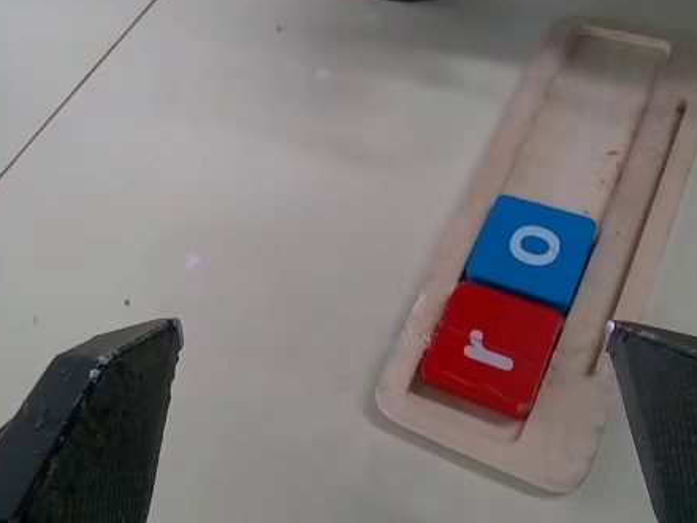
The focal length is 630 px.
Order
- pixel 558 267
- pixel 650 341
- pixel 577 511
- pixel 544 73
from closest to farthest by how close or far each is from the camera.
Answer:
pixel 650 341, pixel 577 511, pixel 558 267, pixel 544 73

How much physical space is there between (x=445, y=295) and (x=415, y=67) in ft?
0.327

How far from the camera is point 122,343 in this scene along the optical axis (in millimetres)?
81

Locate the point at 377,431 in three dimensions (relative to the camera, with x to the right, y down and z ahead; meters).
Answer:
(0.008, 0.048, 0.174)

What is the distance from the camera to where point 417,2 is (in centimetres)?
25.9

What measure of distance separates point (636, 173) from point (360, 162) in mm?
90

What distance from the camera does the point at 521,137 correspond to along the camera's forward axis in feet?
0.706

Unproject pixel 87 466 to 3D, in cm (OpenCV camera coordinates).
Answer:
(-2.9, 2.3, 6.6)

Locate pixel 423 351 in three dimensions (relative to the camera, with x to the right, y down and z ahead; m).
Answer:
(0.022, 0.026, 0.180)

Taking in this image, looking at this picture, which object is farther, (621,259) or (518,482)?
(621,259)

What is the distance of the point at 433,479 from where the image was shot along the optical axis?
0.541 ft

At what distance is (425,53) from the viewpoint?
9.62 inches

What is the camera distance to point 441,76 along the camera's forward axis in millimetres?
237

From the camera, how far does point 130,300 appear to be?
8.12 inches

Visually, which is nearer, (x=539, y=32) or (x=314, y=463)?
(x=314, y=463)

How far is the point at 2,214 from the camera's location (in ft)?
0.766

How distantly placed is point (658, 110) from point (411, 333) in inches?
4.55

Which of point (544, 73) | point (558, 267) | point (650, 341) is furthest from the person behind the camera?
point (544, 73)

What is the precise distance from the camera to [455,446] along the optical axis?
0.549ft

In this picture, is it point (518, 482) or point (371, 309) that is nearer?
point (518, 482)

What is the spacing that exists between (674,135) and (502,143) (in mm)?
56

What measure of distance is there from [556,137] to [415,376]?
99mm

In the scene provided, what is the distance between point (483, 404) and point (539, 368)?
1.8cm
